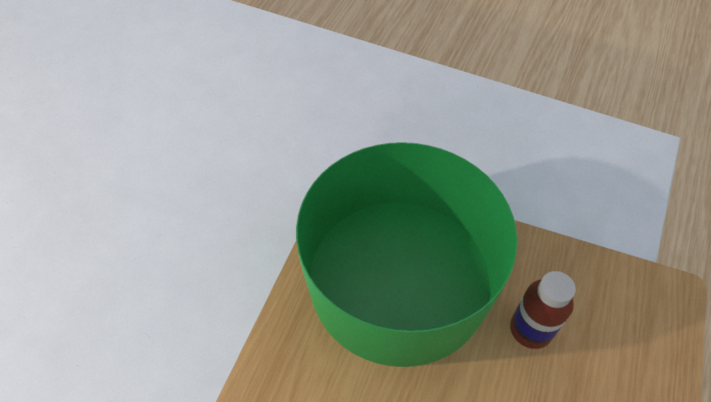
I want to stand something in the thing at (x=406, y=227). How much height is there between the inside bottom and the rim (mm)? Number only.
101
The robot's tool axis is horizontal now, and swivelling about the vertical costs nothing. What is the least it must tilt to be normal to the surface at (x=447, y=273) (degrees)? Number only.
90
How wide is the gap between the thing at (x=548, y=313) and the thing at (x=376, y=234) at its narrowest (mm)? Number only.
22
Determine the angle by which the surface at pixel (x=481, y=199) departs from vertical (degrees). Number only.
3
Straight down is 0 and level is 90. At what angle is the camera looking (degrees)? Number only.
34
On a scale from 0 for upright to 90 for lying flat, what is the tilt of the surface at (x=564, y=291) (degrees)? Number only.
90
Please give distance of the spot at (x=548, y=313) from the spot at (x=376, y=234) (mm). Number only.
208
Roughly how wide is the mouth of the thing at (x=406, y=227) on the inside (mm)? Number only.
202
